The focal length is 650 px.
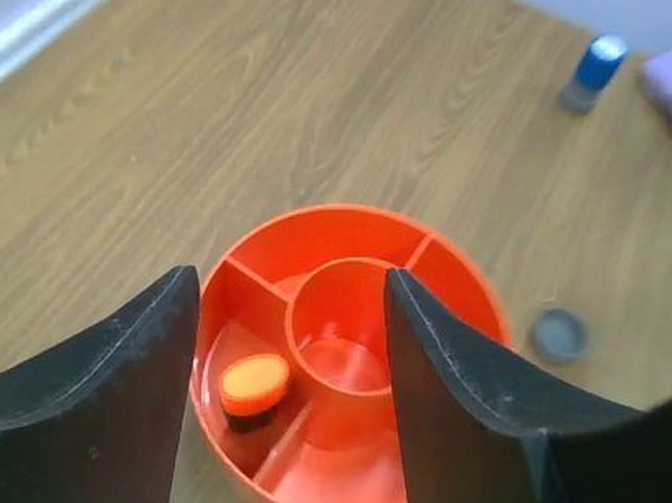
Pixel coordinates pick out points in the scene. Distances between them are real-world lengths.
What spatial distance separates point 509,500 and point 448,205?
1.336 feet

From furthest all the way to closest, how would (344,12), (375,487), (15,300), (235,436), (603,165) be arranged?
(344,12)
(603,165)
(15,300)
(375,487)
(235,436)

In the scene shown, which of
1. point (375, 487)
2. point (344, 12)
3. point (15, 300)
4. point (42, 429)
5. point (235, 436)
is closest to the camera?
point (42, 429)

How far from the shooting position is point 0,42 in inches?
19.06

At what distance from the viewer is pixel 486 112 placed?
50.4 centimetres

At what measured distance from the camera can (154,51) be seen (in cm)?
49.6

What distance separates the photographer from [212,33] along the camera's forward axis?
20.17 inches

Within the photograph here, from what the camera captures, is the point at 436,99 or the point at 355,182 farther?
the point at 436,99

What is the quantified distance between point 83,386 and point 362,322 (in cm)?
26.0

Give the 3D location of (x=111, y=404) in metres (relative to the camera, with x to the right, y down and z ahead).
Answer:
(-0.030, 0.021, 0.088)

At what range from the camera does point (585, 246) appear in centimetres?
45.3

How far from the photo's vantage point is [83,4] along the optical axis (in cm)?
51.6

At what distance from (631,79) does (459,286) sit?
32.7 cm

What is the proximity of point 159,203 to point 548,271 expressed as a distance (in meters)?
0.265

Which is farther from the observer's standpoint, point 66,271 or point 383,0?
point 383,0

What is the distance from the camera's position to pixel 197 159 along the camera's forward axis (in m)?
0.450

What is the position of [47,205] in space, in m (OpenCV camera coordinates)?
(-0.190, -0.031, 0.418)

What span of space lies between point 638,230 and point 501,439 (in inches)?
17.86

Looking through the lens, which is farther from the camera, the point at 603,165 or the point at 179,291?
the point at 603,165

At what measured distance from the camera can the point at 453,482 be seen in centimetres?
8.0

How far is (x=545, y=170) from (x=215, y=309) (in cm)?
28.4

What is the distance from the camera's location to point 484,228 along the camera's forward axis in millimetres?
450

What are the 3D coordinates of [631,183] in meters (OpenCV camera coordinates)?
(0.221, -0.051, 0.485)
